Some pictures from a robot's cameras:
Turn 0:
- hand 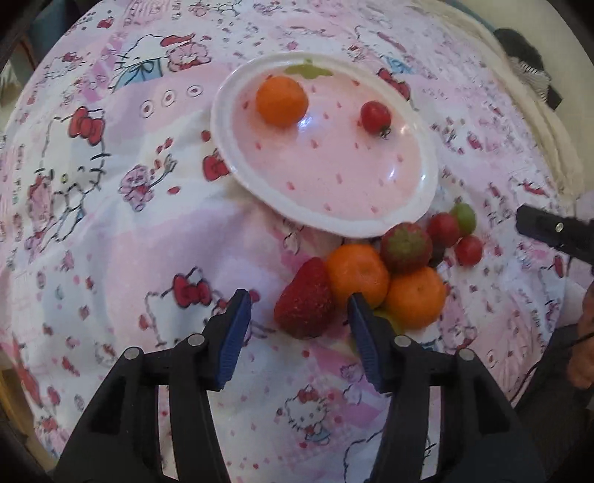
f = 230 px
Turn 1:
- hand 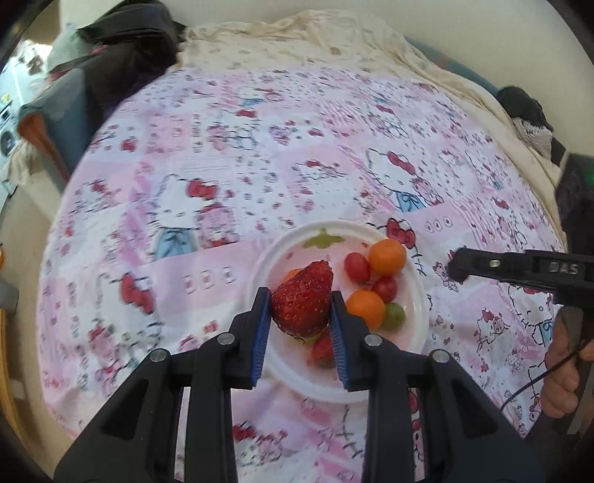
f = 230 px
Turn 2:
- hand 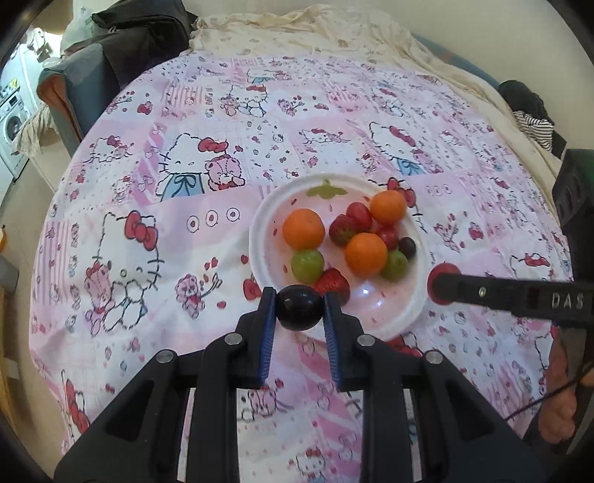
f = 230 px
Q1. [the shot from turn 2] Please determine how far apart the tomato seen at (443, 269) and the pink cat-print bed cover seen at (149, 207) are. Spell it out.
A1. twenty-eight centimetres

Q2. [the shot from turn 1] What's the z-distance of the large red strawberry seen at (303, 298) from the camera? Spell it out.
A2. ten centimetres

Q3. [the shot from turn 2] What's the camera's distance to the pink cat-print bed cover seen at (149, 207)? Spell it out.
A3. twenty-one centimetres

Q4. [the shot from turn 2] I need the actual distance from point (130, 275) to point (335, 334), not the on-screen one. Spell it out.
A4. twenty-one centimetres

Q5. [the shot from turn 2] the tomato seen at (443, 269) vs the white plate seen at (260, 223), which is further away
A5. the white plate

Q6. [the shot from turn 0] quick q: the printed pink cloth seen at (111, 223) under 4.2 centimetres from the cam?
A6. no

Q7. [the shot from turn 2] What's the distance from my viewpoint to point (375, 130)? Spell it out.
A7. thirty-six centimetres

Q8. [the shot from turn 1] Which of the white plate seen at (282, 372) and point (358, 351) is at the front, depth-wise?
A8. point (358, 351)

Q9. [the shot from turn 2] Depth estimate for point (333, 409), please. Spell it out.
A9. sixteen centimetres

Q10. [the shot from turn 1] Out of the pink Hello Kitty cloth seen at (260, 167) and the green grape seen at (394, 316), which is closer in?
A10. the green grape

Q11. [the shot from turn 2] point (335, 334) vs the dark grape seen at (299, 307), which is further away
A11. the dark grape seen at (299, 307)

